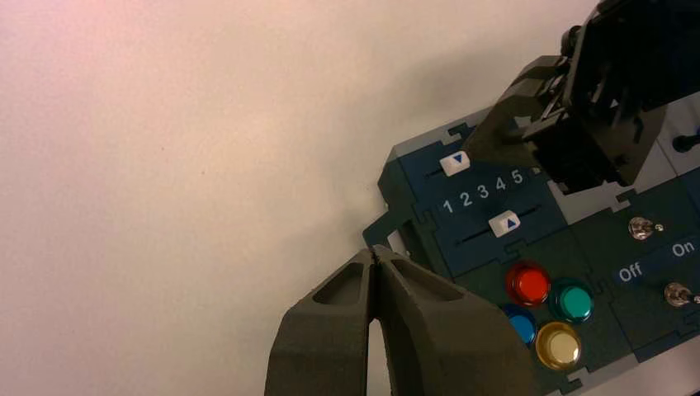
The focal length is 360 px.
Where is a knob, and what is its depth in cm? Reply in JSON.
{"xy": [455, 163], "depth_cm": 26.9}
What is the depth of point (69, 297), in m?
0.340
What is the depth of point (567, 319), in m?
0.257
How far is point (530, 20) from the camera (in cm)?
39.3
